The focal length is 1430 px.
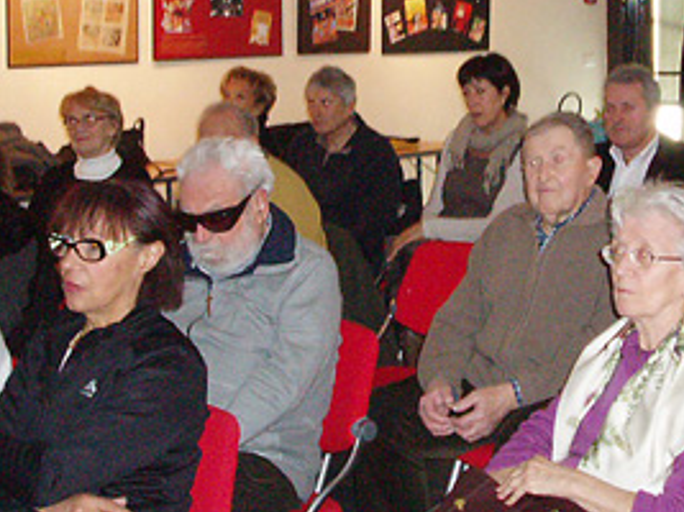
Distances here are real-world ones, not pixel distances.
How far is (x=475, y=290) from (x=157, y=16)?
14.7 feet

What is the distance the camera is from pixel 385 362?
4.99 m

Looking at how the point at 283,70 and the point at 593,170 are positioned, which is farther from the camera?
the point at 283,70

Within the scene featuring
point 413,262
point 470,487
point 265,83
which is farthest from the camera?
point 265,83

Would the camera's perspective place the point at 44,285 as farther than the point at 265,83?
No

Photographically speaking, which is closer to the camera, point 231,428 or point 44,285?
point 231,428

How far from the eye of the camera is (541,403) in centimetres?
378

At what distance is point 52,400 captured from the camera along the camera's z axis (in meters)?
2.92

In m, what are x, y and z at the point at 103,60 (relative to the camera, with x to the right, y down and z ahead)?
(-1.29, -1.06, 7.87)

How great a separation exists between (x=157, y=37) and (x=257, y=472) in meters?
5.09

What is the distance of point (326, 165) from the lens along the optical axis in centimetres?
670

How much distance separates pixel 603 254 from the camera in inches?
121

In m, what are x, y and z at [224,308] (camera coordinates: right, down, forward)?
(-0.30, 0.14, 3.70)

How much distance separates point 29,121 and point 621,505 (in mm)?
5464

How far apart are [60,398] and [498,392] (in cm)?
130

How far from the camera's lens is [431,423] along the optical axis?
12.5 ft

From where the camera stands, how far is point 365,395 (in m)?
3.65

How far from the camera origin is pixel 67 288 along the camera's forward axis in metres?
2.98

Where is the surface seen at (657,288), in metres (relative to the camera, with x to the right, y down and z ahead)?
(0.66, 0.07, 2.94)

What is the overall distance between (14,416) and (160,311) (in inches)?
14.5

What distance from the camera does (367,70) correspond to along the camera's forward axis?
368 inches

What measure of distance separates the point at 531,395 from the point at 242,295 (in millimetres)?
813

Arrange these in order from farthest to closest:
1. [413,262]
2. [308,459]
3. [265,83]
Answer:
[265,83], [413,262], [308,459]
